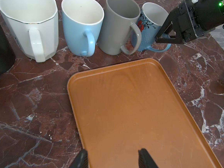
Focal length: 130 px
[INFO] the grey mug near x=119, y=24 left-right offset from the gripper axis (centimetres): 1.7 to the right
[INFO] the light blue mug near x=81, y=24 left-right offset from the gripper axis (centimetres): 5.5 to the left
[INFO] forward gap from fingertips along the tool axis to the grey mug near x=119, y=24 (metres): 0.241
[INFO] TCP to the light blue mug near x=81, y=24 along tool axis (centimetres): 19.6
